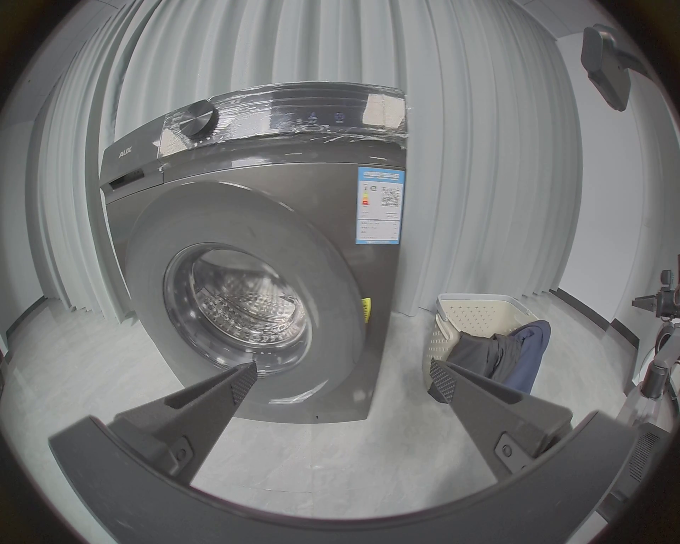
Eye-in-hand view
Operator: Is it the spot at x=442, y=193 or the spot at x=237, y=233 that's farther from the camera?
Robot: the spot at x=442, y=193
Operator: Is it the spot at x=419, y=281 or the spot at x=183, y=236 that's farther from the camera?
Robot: the spot at x=419, y=281
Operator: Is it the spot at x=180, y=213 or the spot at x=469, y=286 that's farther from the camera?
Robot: the spot at x=469, y=286
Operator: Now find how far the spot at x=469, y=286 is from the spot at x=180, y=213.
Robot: about 131.3 cm
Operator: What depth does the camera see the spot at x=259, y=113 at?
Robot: about 18.2 cm
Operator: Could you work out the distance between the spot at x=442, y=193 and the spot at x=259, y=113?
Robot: about 92.2 cm
